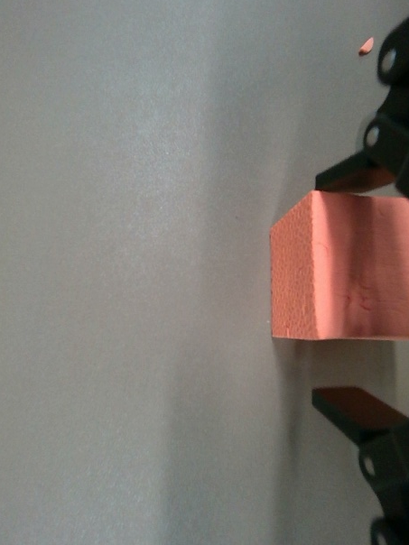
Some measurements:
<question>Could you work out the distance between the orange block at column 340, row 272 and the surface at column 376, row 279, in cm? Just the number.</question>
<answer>1.4</answer>
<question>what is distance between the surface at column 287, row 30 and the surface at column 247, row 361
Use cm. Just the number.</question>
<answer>19.6</answer>
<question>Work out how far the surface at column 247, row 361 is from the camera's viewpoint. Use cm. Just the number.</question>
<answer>17.7</answer>
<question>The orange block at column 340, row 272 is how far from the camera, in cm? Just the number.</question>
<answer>13.3</answer>
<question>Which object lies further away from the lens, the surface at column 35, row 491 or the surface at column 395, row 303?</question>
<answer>surface at column 35, row 491</answer>
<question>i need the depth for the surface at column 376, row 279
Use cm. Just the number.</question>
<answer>13.4</answer>
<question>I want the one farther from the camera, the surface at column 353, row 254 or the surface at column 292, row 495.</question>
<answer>surface at column 292, row 495</answer>
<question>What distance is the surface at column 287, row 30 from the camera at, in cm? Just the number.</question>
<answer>20.7</answer>
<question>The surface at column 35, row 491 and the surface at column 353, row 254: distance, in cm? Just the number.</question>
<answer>17.5</answer>
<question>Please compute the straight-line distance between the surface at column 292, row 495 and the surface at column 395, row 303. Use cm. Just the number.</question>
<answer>10.8</answer>
